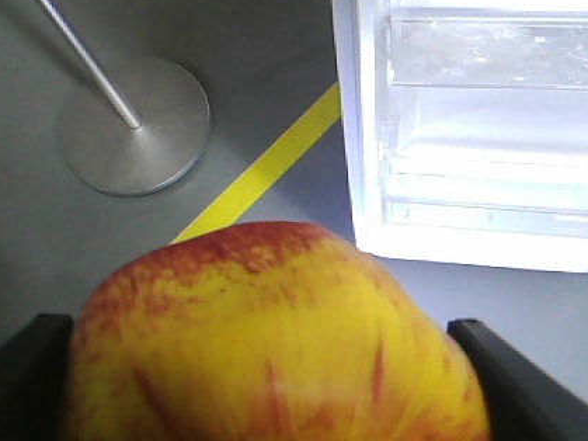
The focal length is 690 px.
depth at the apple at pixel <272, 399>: 86 mm
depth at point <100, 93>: 1279 mm
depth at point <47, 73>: 1329 mm
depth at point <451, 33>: 392 mm
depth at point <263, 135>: 1198 mm
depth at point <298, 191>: 1152 mm
